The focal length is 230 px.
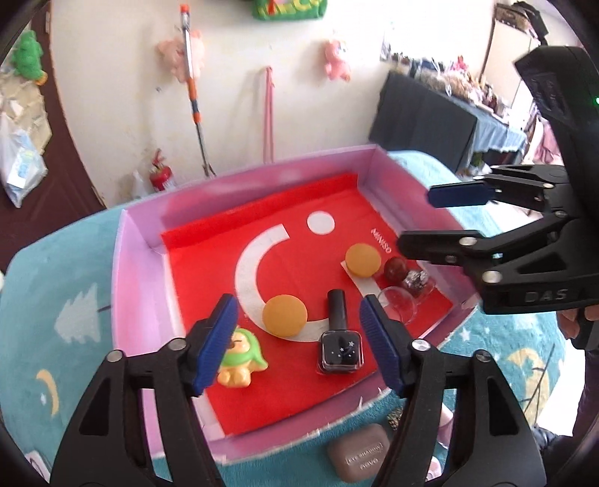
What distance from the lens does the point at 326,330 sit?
0.573 ft

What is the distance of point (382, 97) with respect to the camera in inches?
47.71

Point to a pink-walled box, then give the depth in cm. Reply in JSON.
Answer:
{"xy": [142, 277], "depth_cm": 18.8}

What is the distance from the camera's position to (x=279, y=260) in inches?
9.36

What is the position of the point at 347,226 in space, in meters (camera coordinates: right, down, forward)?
(0.060, -0.015, 0.270)

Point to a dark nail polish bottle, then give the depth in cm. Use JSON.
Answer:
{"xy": [341, 337], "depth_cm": 16.9}

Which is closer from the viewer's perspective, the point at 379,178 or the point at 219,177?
the point at 219,177

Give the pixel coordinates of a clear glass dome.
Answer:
(399,300)

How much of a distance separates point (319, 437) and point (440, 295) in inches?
7.50

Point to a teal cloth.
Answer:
(56, 300)

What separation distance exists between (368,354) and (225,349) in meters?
0.139

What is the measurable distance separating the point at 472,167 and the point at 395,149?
1078 mm

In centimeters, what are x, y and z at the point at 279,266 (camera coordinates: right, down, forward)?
(-1.8, 2.8, 23.3)

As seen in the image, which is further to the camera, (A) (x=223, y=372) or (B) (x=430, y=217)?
(B) (x=430, y=217)

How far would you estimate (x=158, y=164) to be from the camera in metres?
0.972

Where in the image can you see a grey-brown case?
[359, 455]

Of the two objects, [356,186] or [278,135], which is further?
[278,135]

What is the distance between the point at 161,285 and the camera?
208 millimetres

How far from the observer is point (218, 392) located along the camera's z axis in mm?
151

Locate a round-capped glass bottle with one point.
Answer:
[408,275]

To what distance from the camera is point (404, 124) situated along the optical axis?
1.144 m

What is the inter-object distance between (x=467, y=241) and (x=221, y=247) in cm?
22.3

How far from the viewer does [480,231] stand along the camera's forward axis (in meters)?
0.288
